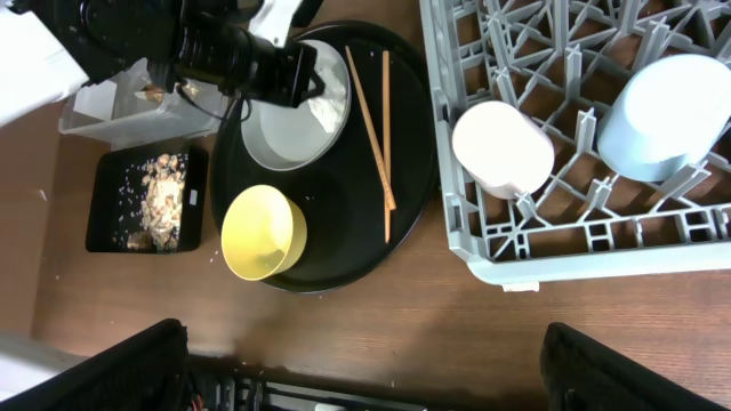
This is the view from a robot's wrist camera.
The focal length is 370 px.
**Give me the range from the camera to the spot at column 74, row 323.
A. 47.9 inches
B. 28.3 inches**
B

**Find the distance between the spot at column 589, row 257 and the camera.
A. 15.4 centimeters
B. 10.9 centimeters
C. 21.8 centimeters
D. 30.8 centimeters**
D

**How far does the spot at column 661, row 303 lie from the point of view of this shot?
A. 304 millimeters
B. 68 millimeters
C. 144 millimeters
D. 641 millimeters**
A

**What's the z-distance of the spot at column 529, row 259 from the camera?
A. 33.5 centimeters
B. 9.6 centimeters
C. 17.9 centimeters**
A

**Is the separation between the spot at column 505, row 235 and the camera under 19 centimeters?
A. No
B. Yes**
A

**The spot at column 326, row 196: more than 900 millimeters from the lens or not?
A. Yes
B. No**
B

